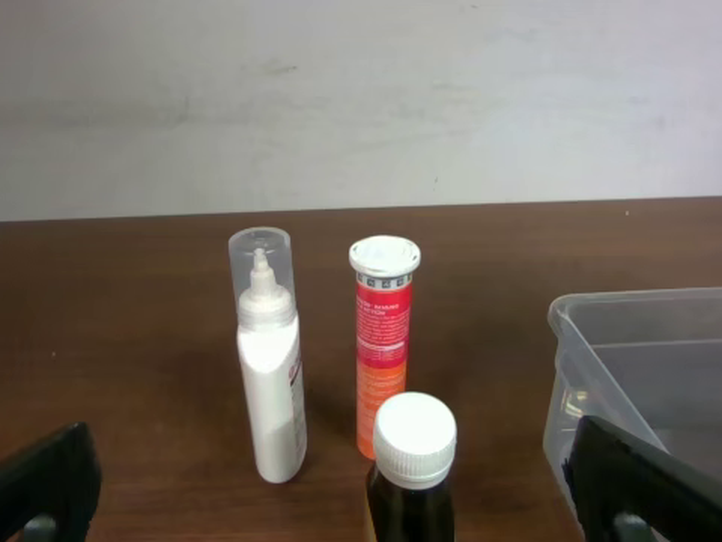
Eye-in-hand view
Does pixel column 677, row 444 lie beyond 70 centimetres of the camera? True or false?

false

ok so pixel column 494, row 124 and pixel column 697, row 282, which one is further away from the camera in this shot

pixel column 494, row 124

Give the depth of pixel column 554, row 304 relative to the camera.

26.6 centimetres

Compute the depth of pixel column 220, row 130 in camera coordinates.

56.8 centimetres

